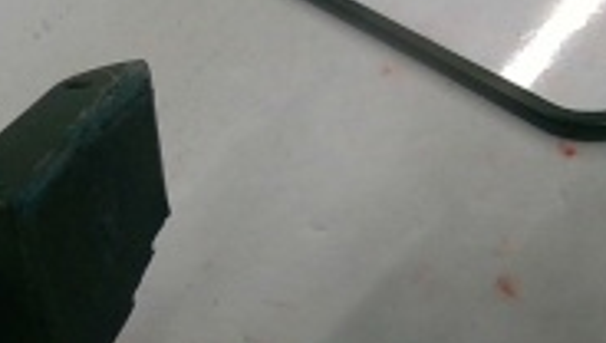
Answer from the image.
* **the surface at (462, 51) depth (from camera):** 14 centimetres
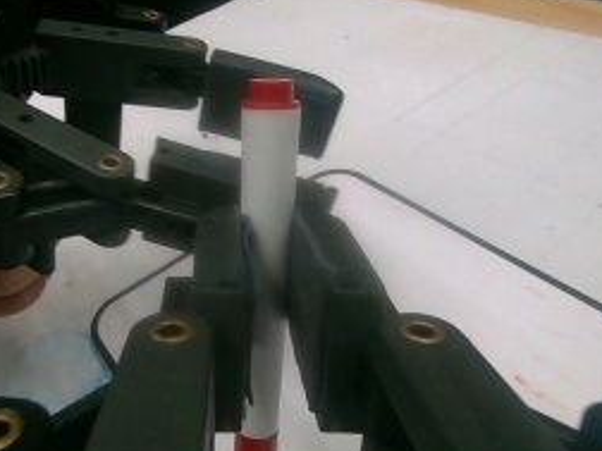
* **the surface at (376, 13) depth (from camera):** 45 centimetres
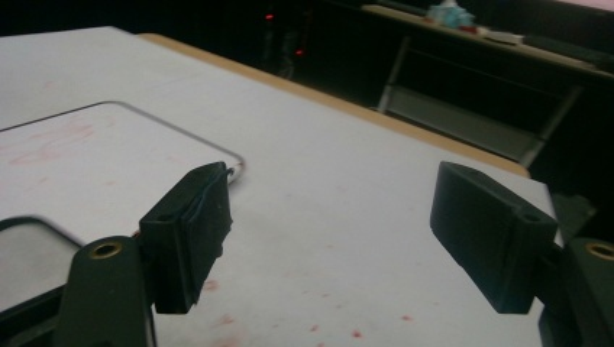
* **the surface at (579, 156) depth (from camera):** 127 centimetres
